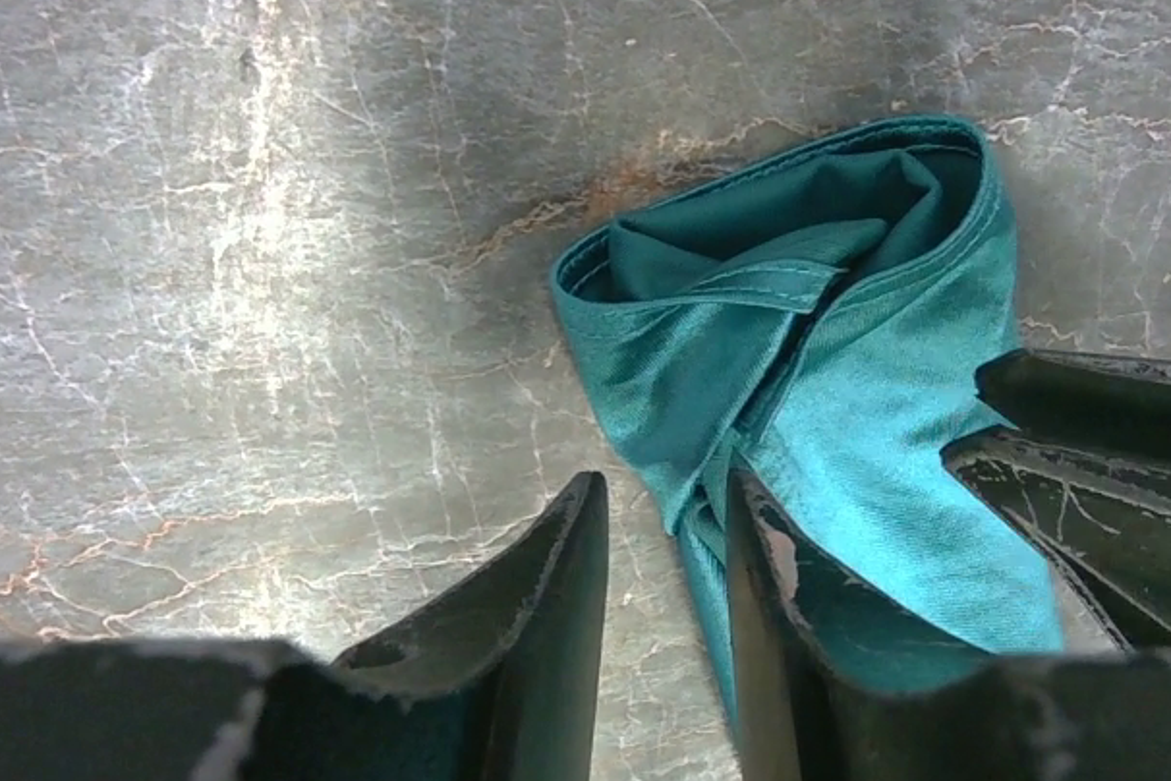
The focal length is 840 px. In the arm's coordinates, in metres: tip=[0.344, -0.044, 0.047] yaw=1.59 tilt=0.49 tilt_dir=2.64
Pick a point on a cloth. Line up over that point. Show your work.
Cloth: at (789, 302)
Going straight down, the gripper lands at: (646, 452)
Offset right in the image ≈ 0.024 m
Offset up in the image ≈ 0.032 m
Image right, in the arm's axes = (cos(yaw), sin(yaw)) = (cos(1.59), sin(1.59)) = (-0.019, 1.000)
Image up, in the arm's axes = (-sin(yaw), cos(yaw)) = (-1.000, -0.019)
Move = offset right × image right + offset up × image up = 0.024 × (-0.019, 1.000) + 0.032 × (-1.000, -0.019) = (-0.032, 0.023) m
Goal = tip + move = (0.344, -0.044) + (-0.032, 0.023) = (0.312, -0.021) m
Distance to move = √((-0.032)² + 0.023²) = 0.039 m
Lined up before moving (within 0.02 m)? 0.039 ≥ 0.02, so no
